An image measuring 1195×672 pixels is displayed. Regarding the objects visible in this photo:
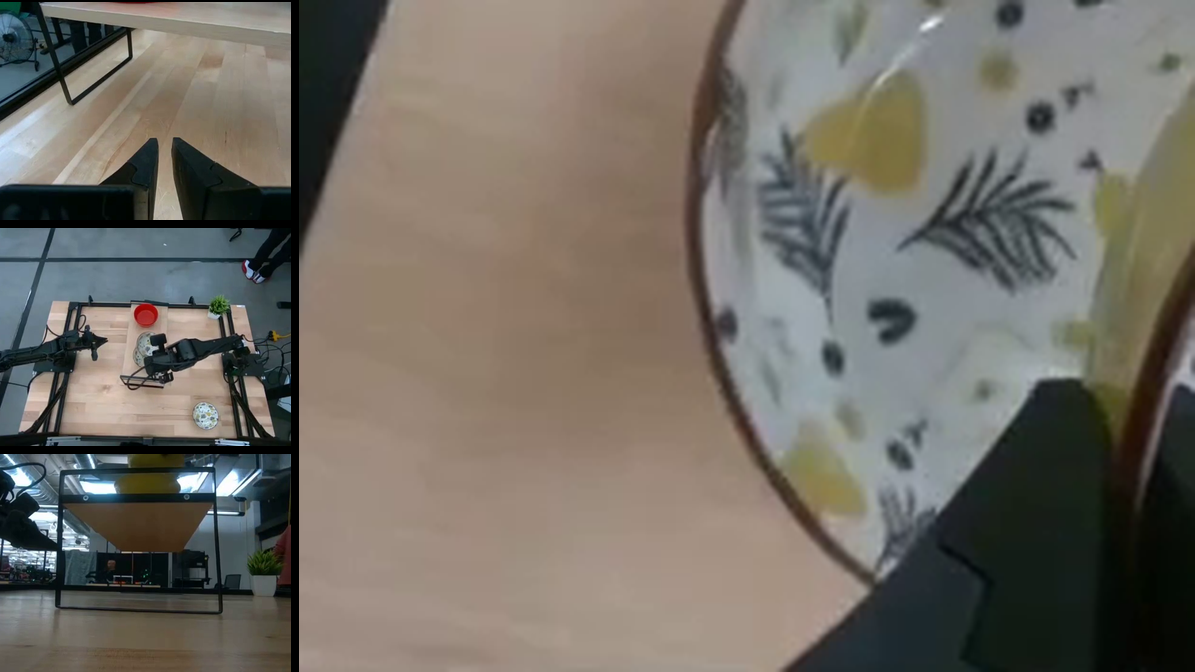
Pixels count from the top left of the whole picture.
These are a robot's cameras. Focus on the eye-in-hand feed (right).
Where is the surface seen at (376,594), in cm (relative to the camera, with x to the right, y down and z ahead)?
(-6.0, 4.2, 22.4)

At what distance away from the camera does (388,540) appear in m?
0.224

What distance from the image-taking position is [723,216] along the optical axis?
16.3cm

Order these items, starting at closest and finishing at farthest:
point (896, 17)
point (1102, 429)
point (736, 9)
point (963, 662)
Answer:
point (963, 662), point (1102, 429), point (736, 9), point (896, 17)

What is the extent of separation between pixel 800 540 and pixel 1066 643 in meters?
0.185

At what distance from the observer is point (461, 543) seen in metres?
0.227

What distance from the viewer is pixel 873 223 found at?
21.1 cm

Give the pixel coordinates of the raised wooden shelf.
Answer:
(541, 254)

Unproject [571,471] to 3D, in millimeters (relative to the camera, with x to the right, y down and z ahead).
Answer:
(-29, 24, 230)

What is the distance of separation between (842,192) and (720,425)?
0.054m

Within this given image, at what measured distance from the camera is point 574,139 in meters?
0.225

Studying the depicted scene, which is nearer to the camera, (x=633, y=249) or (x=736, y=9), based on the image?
(x=736, y=9)

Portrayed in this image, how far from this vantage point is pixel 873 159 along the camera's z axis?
0.685 feet

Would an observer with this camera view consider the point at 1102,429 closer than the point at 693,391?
Yes

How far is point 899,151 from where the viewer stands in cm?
21.1

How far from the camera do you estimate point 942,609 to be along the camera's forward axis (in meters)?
0.064

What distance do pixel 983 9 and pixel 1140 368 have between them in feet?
0.432

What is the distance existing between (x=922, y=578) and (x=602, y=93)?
0.170 meters
